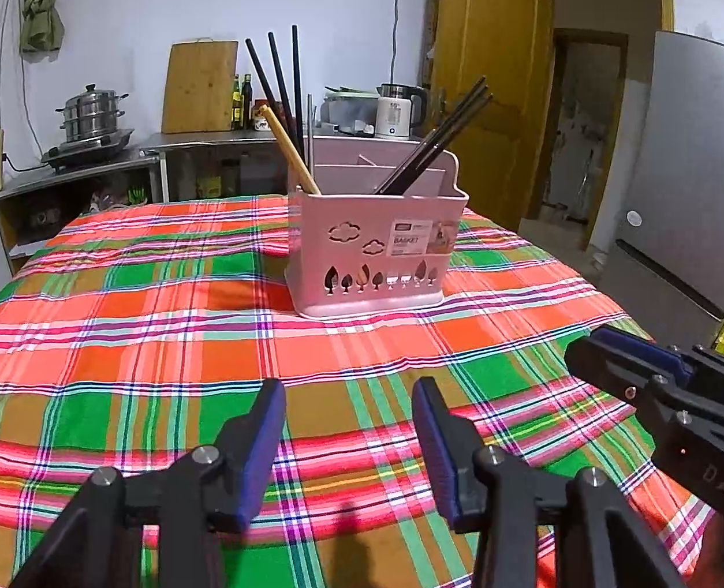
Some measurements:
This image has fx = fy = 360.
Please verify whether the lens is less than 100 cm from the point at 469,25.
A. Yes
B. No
B.
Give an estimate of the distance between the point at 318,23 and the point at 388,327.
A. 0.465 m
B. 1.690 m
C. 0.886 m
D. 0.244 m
B.
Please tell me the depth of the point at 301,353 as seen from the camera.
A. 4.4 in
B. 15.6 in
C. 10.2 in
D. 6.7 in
C.
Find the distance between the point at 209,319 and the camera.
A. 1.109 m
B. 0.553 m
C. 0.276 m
C.
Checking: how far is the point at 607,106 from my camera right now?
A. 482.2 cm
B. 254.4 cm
B.
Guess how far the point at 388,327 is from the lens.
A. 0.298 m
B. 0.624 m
A.
